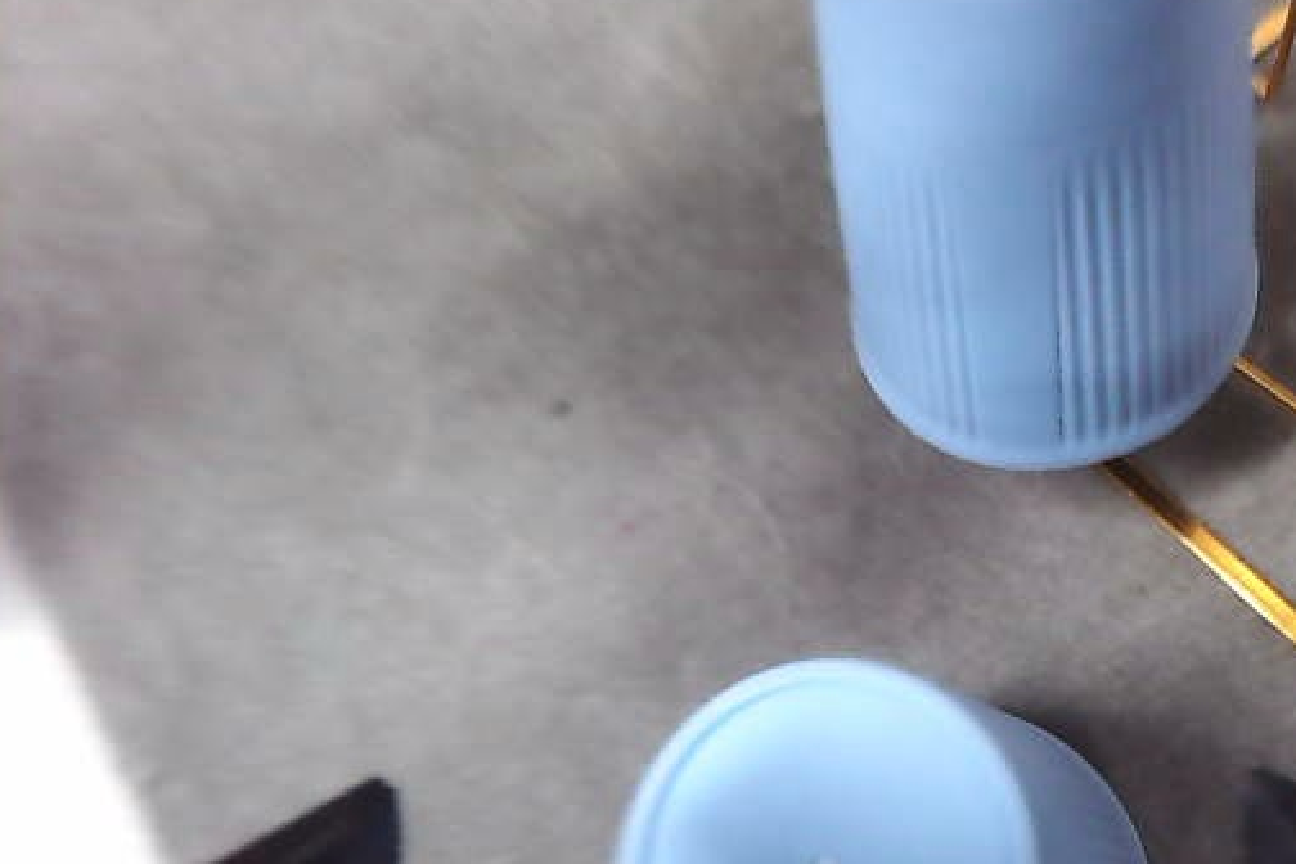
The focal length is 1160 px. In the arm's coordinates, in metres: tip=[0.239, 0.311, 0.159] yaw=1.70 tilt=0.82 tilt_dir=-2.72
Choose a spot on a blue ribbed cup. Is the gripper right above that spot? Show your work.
Blue ribbed cup: pixel (1037, 81)
Where the gripper would land: (893, 850)
Offset right in the image ≈ 0.028 m
Offset up in the image ≈ 0.095 m
Image right, in the arm's axes = (cos(yaw), sin(yaw)) = (cos(1.70), sin(1.70)) = (-0.129, 0.992)
Image up, in the arm's axes = (-sin(yaw), cos(yaw)) = (-0.992, -0.129)
Move = offset right × image right + offset up × image up = 0.028 × (-0.129, 0.992) + 0.095 × (-0.992, -0.129) = (-0.098, 0.016) m
New position = tip + move = (0.239, 0.311) + (-0.098, 0.016) = (0.141, 0.327) m
Distance to move = √((-0.098)² + 0.016²) = 0.099 m
Lined up (within 0.02 m)? 0.099 ≥ 0.02, so no
